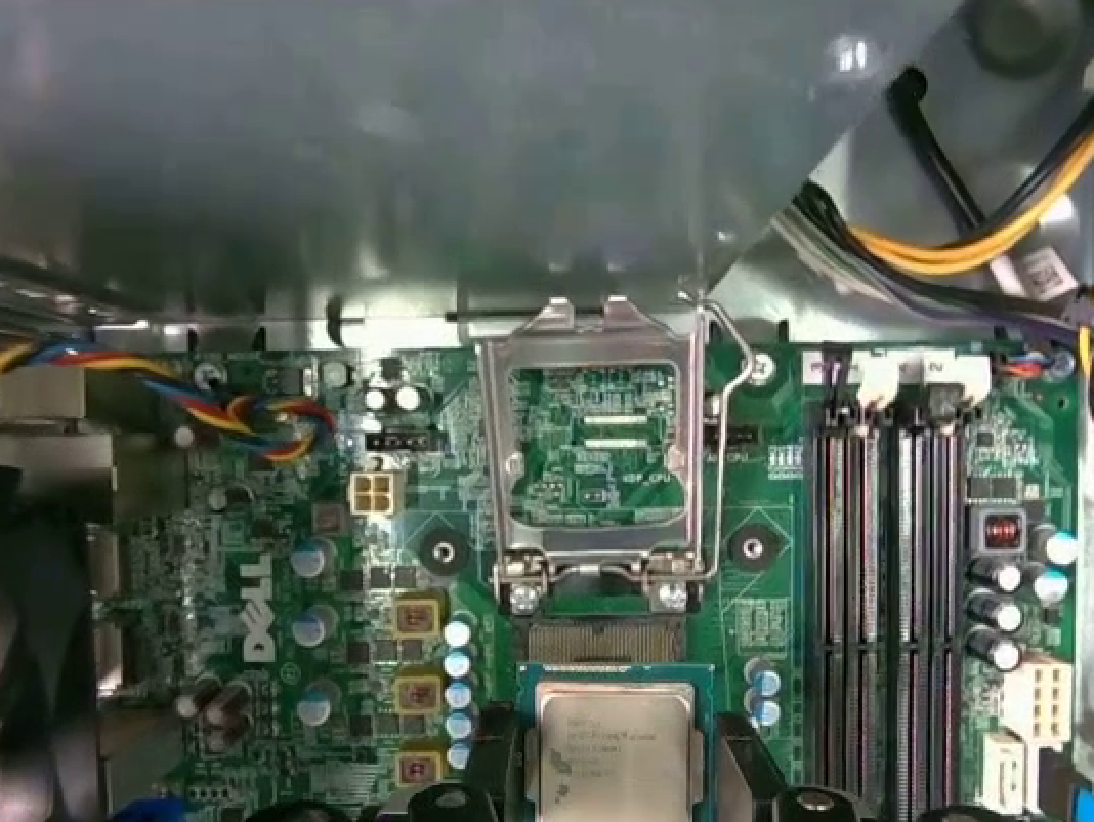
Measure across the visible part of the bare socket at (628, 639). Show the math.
Real size ≈ 3.9 cm
Edge pixels: (525, 639), (685, 639)
Apparent size = 685 − 525 = 160 px
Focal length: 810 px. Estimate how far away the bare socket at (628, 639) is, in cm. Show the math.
Depth = focal length × real size / apparent size = 810 × 3.9 / 160 = 19.7 cm
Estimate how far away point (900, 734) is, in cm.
19.6
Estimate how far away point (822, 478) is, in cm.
19.4
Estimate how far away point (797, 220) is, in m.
0.181
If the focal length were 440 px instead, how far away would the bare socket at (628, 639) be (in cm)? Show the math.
Depth = focal length × real size / apparent size = 440 × 3.9 / 160 = 10.7 cm
